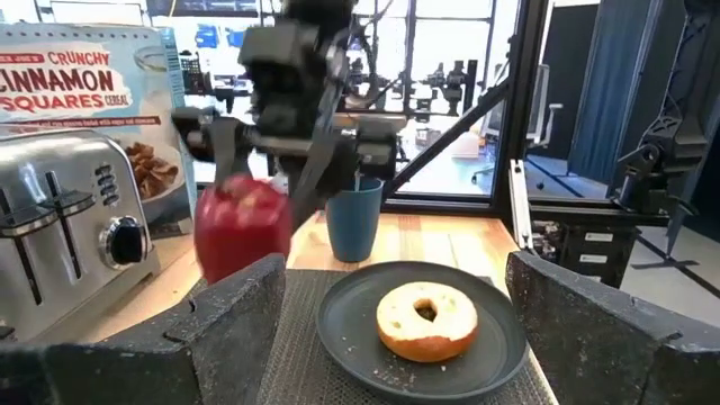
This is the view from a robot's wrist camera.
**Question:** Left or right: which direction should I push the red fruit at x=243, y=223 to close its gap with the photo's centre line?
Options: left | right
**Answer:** right

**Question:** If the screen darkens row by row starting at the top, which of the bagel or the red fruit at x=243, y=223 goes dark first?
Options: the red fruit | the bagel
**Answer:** the red fruit

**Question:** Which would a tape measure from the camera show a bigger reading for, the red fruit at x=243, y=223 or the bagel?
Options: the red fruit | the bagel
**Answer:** the bagel

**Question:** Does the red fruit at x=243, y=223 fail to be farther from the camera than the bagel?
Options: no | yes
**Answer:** yes

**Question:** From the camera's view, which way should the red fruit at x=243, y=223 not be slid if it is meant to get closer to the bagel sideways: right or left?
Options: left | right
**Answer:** left

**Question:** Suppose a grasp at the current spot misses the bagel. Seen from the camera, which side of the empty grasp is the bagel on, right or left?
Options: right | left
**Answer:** right

